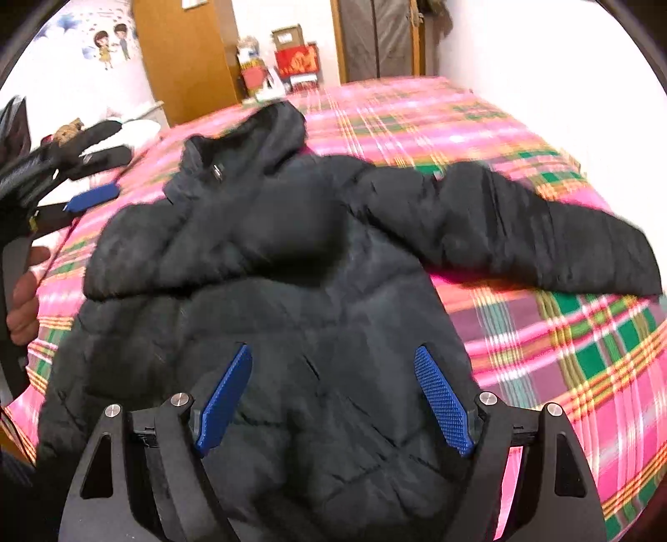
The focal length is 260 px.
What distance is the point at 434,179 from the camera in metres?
0.31

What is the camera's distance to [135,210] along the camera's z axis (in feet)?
1.20

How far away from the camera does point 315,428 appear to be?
16.1 cm

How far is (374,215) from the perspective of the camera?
27.6 centimetres

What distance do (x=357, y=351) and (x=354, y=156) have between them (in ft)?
0.98

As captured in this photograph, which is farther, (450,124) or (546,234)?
(450,124)

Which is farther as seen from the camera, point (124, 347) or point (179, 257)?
point (179, 257)

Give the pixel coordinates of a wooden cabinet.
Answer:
[188, 58]

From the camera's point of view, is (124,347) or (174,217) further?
(174,217)

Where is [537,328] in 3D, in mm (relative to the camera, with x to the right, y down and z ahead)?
(208, 50, 193)

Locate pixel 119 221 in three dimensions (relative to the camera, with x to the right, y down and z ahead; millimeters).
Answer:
(-401, -109, 348)

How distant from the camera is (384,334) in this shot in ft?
0.65

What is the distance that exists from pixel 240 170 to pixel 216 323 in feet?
0.91

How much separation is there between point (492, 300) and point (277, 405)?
0.731ft

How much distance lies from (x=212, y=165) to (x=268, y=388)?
0.41m

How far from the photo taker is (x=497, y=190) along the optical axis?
0.822ft

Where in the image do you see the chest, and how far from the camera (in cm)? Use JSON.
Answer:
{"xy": [175, 254], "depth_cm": 29.4}

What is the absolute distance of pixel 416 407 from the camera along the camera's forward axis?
157 millimetres

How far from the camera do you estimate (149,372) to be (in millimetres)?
198
